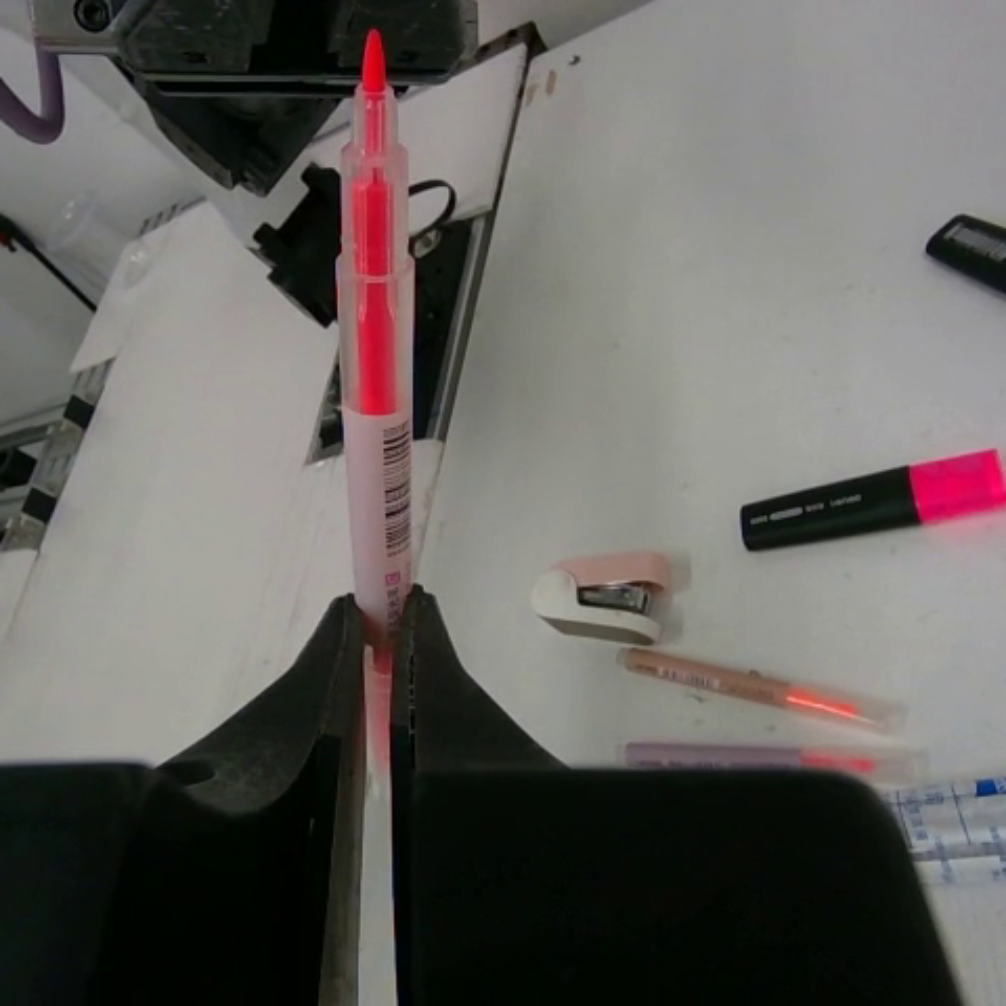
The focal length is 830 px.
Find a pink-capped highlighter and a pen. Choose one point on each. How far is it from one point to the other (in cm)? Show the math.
Pink-capped highlighter: at (952, 487), depth ≈ 33.7 cm
Pen: at (753, 686), depth ≈ 35.8 cm
Gap in the image plane ≈ 11.3 cm
Depth gap = 35.8 - 33.7 = 2.1 cm
Distance = √(gap in the image plane² + depth gap²) = √(11.3² + 2.1²) = 11.5 cm
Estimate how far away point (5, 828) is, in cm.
3.2
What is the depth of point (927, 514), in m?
0.342
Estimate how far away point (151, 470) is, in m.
0.776
